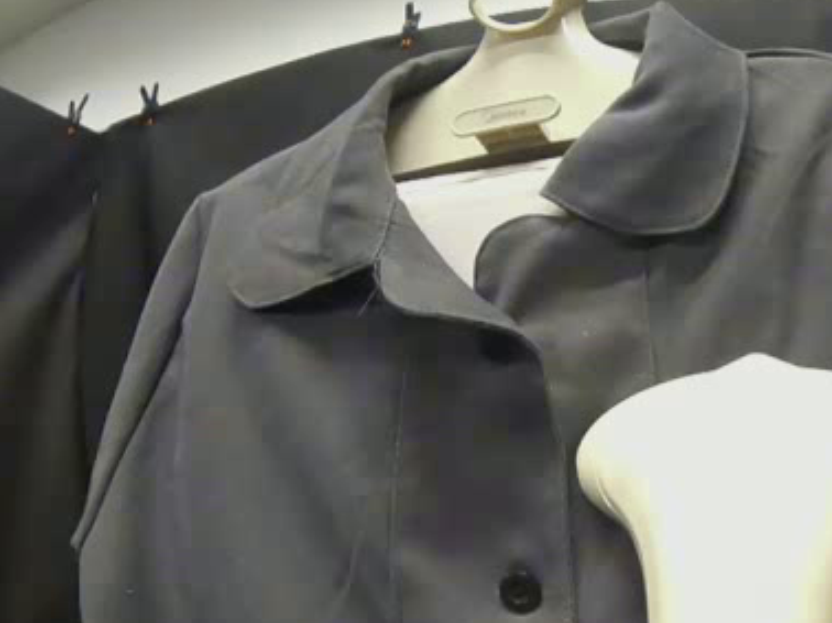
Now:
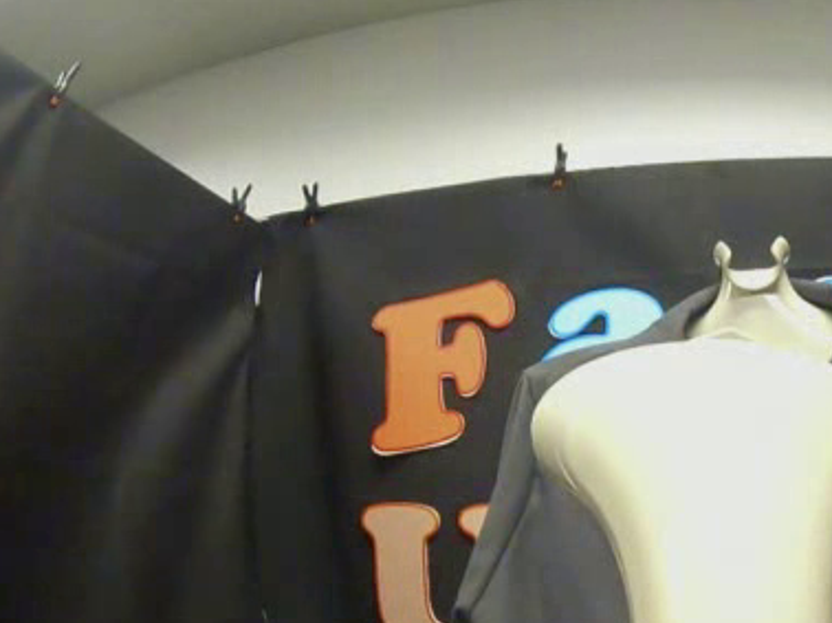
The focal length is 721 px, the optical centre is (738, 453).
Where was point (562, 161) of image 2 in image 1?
[413, 21]
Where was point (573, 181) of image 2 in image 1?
[424, 40]
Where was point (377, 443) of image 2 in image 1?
hidden
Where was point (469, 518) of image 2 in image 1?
hidden
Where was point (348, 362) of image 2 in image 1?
hidden
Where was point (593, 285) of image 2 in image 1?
hidden
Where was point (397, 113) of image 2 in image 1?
[268, 11]
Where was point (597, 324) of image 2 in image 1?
hidden
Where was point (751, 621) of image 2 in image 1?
moved
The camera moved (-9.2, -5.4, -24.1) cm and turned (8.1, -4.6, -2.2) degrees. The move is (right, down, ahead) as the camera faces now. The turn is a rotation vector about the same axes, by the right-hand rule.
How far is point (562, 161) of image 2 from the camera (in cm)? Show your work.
In image 1: (413, 21)
Lens distortion: too large to triangulate
Estimated depth ≈ 130.8 cm
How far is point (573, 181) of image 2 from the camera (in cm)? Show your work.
In image 1: (424, 40)
Lens distortion: too large to triangulate
Estimated depth ≈ 130.1 cm
